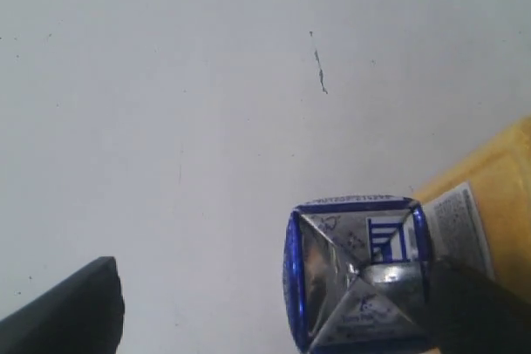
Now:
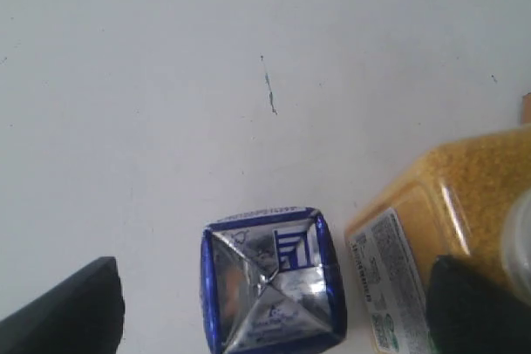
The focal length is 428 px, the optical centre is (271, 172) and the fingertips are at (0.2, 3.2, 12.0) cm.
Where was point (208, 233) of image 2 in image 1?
[297, 215]
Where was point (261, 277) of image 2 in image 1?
[350, 267]
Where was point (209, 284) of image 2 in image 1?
[296, 269]
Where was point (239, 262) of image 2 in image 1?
[326, 249]
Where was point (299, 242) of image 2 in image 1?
[394, 234]
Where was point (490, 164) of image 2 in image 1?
out of view
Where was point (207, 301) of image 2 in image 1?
[293, 287]
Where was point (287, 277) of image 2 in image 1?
[380, 270]
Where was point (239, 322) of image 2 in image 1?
[326, 313]
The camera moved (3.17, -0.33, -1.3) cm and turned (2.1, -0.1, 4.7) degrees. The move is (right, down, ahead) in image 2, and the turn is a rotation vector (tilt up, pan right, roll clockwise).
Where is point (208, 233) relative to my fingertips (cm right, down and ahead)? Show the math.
In image 1: (297, 215)
Lens distortion: small
Without the rotation = (297, 215) rotated by (-2.1, 0.1, -4.7) degrees = (302, 229)
Parallax in x = 302 - 208 = 94 px
Pixels from centre = 302 - 271 = 31 px
Depth = (focal length * move right - pixels from centre * move ahead) / parallax = (428 * 3.17 - 31 * (-1.3)) / 94 = (1356.76 - (-40.3)) / 94 = 1397.06 / 94 = 14.9 cm
Right of the camera = (x - centre x) * depth / focal length = (208 - 271) * 14.9 / 428 = -2.2 cm
Down from the camera = (y - centre y) * depth / focal length = (233 - 172) * 14.9 / 428 = 2.1 cm
From the fingertips = (right, down, depth) - fingertips = (-2.2, 2.1, 14.9) - (0.2, 3.2, 12.0) = (-2.4, -1.1, 2.9) cm
If I closed now, would that point be between the fingertips? no
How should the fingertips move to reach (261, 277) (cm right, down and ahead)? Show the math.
In image 1: (350, 267)
Lens distortion: small
Without the rotation = (350, 267) rotated by (-2.1, 0.1, -4.7) degrees = (360, 277)
Parallax in x = 360 - 261 = 99 px
Pixels from centre = 360 - 271 = 89 px
Depth = (focal length * move right - pixels from centre * move ahead) / parallax = (428 * 3.17 - 89 * (-1.3)) / 99 = (1356.76 - (-115.7)) / 99 = 1472.46 / 99 = 14.9 cm
Right of the camera = (x - centre x) * depth / focal length = (261 - 271) * 14.9 / 428 = -0.3 cm
Down from the camera = (y - centre y) * depth / focal length = (277 - 172) * 14.9 / 428 = 3.7 cm
From the fingertips = (right, down, depth) - fingertips = (-0.3, 3.7, 14.9) - (0.2, 3.2, 12.0) = (-0.5, 0.5, 2.9) cm
If I closed now, would that point be between the fingertips? no
